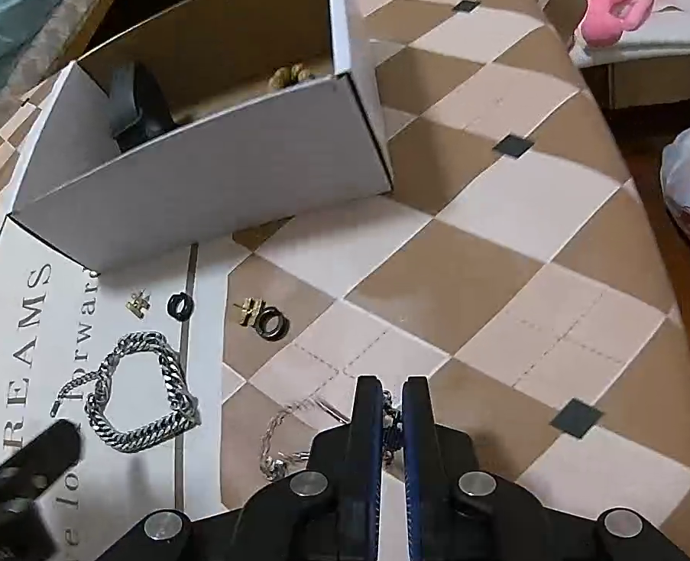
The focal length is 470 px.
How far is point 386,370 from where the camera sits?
0.566ft

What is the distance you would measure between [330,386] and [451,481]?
0.11 metres

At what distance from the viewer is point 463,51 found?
0.752ft

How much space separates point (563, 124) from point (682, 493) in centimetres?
16.3

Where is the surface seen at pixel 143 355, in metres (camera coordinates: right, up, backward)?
(-0.098, -0.036, -0.212)

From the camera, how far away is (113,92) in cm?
22.9

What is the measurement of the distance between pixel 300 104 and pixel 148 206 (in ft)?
0.29

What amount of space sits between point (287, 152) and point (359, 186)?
3.7 centimetres

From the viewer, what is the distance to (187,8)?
0.732 feet

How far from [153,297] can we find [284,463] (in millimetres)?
110

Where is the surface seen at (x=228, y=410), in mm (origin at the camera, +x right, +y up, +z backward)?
(-49, -54, -186)

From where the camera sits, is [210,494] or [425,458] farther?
[210,494]

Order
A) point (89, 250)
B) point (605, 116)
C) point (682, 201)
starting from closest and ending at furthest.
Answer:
point (89, 250)
point (682, 201)
point (605, 116)

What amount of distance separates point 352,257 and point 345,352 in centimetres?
4.1

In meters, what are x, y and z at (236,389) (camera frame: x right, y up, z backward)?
(-0.045, -0.045, -0.189)

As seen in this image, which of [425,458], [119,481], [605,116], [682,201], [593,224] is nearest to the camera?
[425,458]

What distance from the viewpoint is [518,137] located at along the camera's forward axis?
19.5 centimetres

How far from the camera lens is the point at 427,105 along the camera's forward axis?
0.22m

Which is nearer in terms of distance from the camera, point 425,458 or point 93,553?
point 425,458

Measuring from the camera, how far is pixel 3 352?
0.26 meters

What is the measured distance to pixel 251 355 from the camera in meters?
0.19

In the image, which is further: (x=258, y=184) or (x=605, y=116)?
(x=605, y=116)

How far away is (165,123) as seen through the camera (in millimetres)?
242
